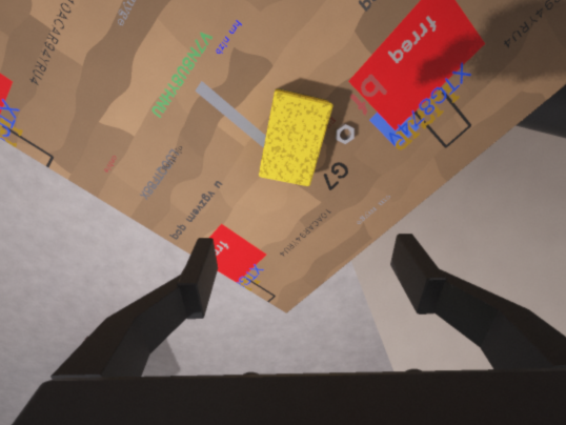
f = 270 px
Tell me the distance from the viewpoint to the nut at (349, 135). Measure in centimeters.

Approx. 31.5 centimeters

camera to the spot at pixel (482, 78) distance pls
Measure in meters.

Approx. 0.295 meters

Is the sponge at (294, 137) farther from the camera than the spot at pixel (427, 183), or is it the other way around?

The spot at pixel (427, 183)

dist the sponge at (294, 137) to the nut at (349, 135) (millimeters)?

Approx. 74 millimeters

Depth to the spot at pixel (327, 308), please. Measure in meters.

Approx. 1.466 meters

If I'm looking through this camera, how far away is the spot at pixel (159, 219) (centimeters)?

Approx. 36.8 centimeters

